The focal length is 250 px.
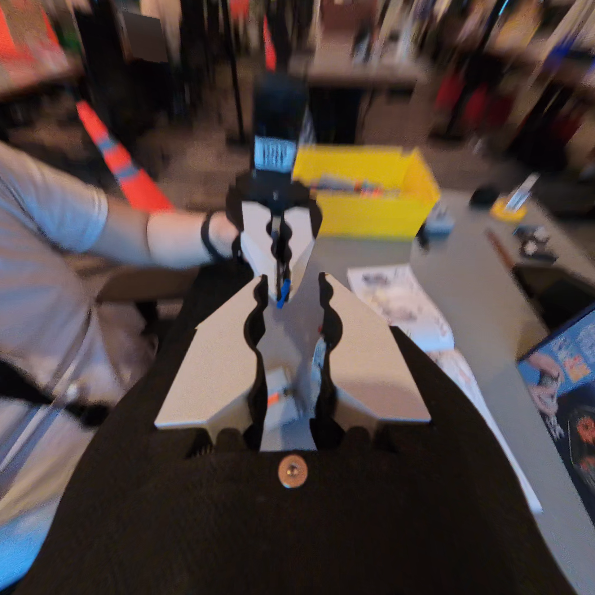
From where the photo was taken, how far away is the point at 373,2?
1.877 meters

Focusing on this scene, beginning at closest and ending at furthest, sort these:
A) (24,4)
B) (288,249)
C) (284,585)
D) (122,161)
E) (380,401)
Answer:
(284,585), (380,401), (288,249), (122,161), (24,4)

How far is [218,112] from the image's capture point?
10.999ft

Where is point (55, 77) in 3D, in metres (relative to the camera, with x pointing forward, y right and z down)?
(1.586, -1.535, -1.395)

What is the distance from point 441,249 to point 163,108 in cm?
393.3

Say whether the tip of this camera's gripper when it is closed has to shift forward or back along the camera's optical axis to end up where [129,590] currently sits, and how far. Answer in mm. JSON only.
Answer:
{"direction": "back", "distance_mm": 116}

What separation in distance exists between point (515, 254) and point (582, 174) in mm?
2702

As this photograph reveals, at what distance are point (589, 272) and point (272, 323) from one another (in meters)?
0.627

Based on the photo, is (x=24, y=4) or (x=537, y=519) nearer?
(x=537, y=519)

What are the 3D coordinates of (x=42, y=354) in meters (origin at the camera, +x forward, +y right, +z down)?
(0.287, -0.294, 0.066)

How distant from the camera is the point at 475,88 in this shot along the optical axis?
9.927 ft

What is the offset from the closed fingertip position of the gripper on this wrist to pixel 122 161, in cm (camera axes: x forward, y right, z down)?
(105.5, -84.5, -64.5)

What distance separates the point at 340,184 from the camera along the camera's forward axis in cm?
62.5

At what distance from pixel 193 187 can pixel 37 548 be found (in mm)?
2271

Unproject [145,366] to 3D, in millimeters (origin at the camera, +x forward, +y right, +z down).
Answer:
(402, -245, 112)

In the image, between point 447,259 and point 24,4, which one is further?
point 24,4

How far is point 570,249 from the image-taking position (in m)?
0.534

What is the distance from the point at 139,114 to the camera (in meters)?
2.083

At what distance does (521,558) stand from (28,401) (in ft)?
1.273

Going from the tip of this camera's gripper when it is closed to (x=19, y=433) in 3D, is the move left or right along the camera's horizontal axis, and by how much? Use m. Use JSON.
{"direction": "left", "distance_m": 0.285}

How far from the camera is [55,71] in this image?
1693 millimetres

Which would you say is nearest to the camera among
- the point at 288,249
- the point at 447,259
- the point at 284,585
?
the point at 284,585

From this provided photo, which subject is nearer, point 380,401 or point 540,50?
point 380,401

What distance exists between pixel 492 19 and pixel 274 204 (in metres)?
3.262

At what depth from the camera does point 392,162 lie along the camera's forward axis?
0.612 metres

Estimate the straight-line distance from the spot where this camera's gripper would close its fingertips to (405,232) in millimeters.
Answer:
467

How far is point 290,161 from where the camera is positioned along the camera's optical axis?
0.253m
